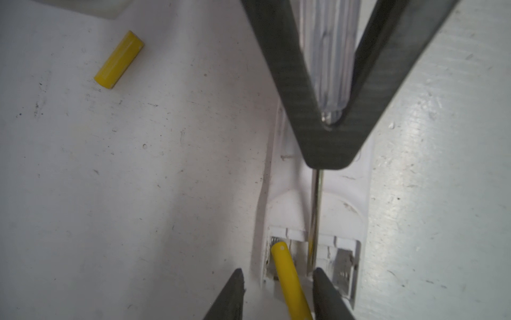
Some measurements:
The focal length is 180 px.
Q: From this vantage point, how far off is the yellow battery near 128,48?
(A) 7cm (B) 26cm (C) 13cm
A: (C)
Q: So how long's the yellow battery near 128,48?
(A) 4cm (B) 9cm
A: (A)
